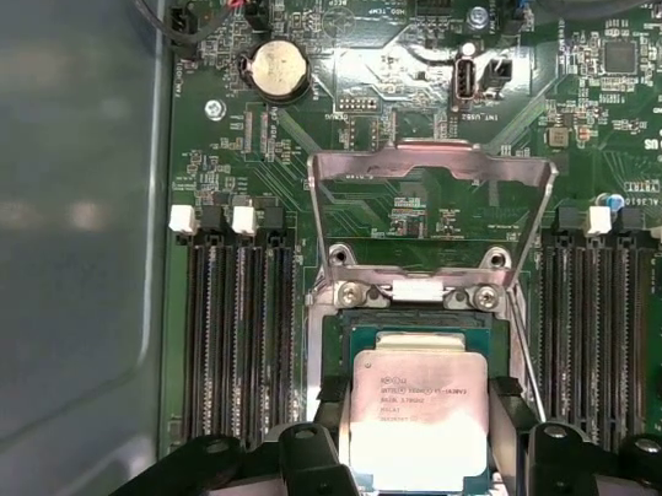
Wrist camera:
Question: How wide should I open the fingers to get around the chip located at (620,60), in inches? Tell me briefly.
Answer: Maybe 0.5 in.

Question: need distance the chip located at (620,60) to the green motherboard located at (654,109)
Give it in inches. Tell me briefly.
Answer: roughly 0.8 in

